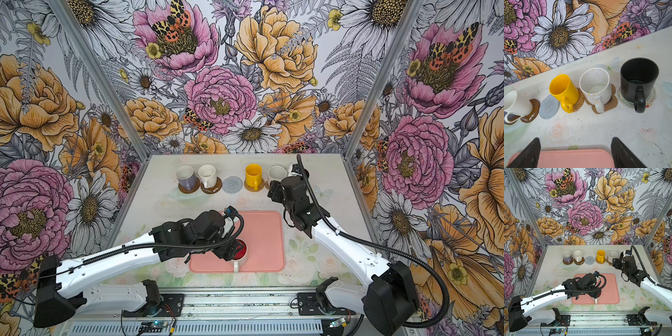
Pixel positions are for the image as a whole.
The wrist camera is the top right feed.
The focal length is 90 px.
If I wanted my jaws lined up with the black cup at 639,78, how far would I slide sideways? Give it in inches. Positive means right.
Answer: 7.9
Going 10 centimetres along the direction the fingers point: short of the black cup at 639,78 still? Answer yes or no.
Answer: yes
